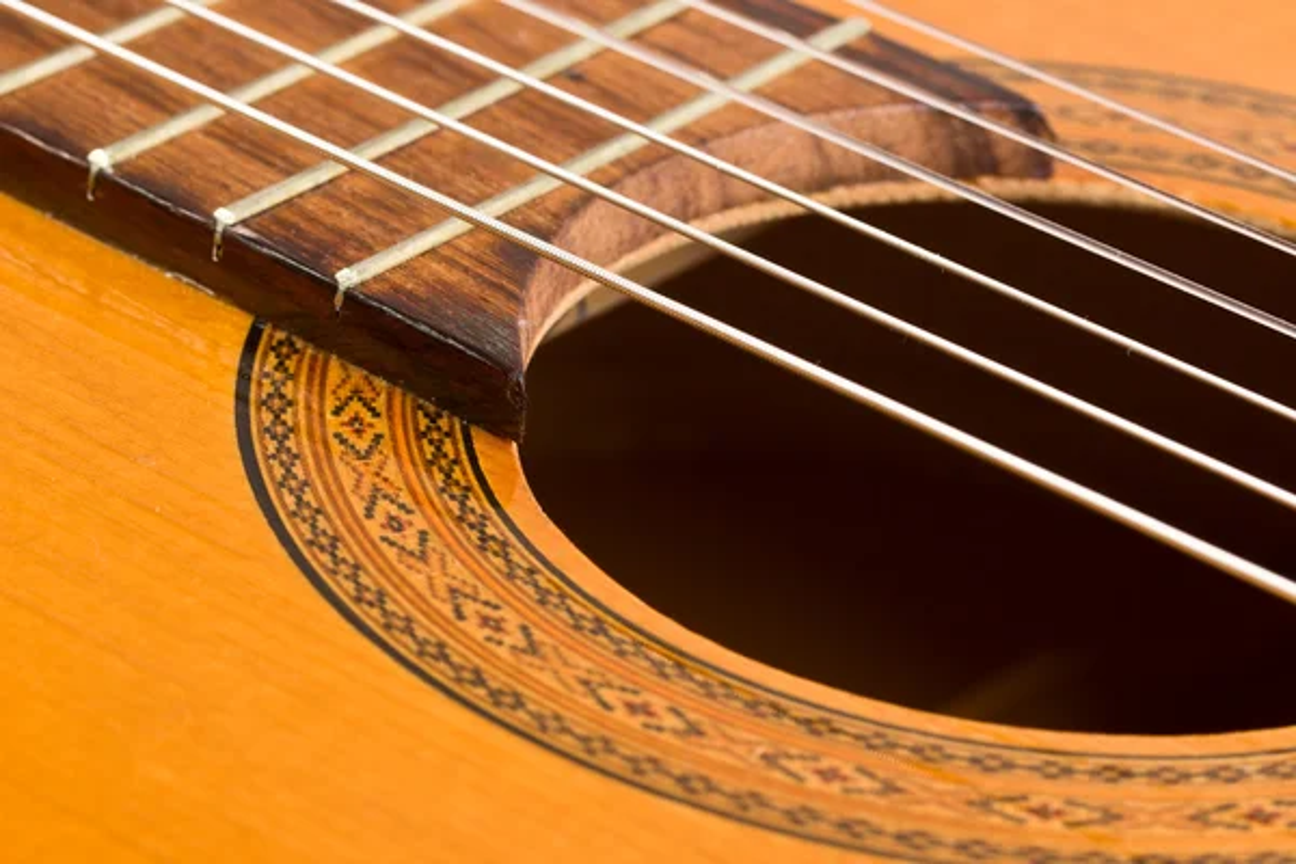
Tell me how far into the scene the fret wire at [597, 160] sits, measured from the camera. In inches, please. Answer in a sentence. The depth of the fret wire at [597, 160] is 10.7 inches.
